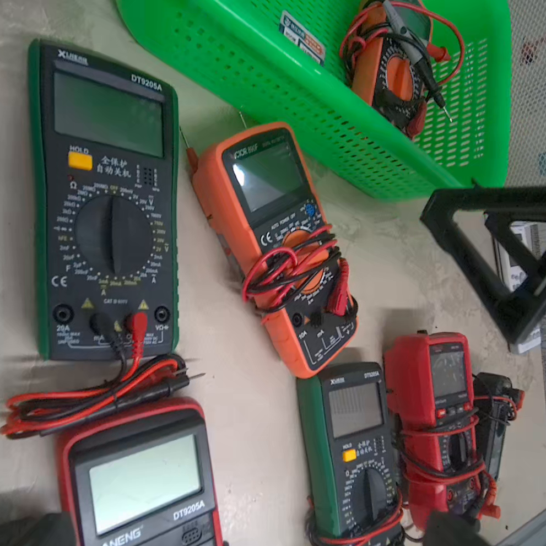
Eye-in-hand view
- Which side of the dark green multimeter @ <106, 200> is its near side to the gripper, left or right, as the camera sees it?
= right
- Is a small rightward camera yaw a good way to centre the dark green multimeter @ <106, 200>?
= no
